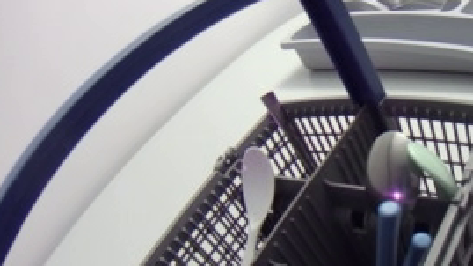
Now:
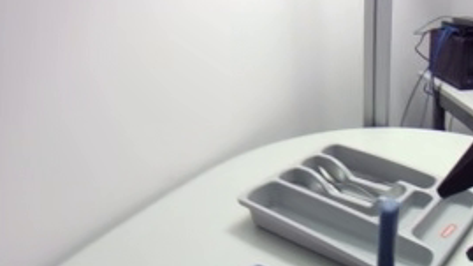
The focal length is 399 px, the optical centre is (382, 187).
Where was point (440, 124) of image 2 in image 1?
out of view
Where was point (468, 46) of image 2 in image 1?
out of view
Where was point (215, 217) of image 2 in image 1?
[262, 80]
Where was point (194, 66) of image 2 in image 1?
out of view
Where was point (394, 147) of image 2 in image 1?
out of view
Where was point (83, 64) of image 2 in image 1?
out of view
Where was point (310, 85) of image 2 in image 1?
out of view
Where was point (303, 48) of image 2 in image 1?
out of view
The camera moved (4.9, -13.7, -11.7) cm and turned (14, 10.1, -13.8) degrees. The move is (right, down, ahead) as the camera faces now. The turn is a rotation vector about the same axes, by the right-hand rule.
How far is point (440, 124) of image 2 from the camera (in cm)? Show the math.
In image 1: out of view, so can't triangulate
Depth by eye ~ 168.5 cm
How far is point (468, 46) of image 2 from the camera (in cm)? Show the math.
In image 1: out of view, so can't triangulate
Depth by eye ~ 136.0 cm
